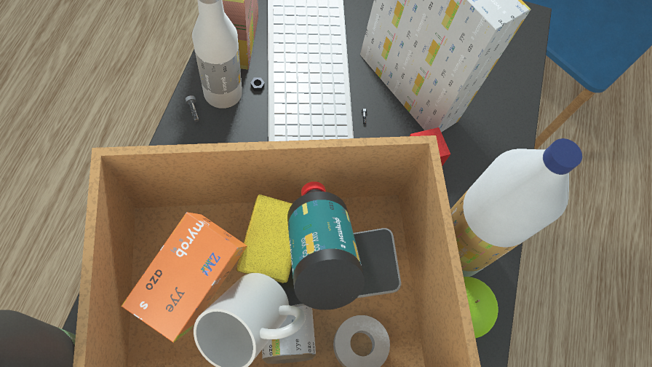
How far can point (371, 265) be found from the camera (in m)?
0.635

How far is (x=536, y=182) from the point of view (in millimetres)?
514

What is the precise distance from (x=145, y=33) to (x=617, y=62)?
61.57 inches

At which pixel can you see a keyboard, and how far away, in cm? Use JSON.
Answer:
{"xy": [308, 71], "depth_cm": 85.2}

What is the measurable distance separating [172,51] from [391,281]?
1.566 m

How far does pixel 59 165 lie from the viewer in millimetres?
1714

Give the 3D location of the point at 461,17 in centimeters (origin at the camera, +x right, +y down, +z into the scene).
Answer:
(16.3, -19.9, 63.9)

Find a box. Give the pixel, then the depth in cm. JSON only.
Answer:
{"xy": [184, 276], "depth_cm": 54.4}

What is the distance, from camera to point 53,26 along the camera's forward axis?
1.919 meters

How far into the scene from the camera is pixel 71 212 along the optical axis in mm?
1657

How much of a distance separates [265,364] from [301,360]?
0.159 feet

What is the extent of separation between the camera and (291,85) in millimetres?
835

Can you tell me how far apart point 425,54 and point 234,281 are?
1.335 feet

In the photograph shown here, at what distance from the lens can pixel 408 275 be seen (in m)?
0.747

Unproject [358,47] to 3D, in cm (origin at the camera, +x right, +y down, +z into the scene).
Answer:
(5.5, -22.9, 89.8)

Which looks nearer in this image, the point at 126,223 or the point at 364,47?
the point at 126,223

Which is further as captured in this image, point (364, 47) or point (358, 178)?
point (364, 47)

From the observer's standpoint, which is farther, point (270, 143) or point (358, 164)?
point (358, 164)

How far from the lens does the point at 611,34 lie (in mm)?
1556
